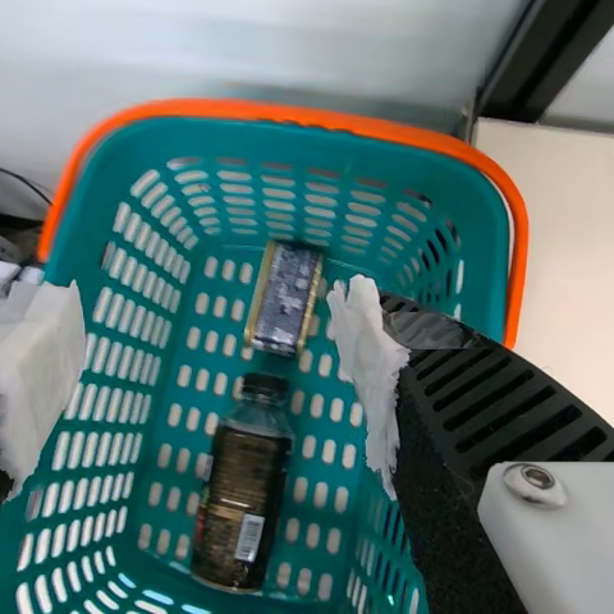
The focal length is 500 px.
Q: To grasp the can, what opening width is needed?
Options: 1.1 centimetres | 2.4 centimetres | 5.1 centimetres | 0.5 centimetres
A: 5.1 centimetres
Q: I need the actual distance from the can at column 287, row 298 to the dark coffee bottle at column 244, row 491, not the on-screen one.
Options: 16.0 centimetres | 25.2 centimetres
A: 16.0 centimetres
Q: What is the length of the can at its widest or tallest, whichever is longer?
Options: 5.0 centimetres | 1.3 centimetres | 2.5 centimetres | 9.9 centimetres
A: 9.9 centimetres
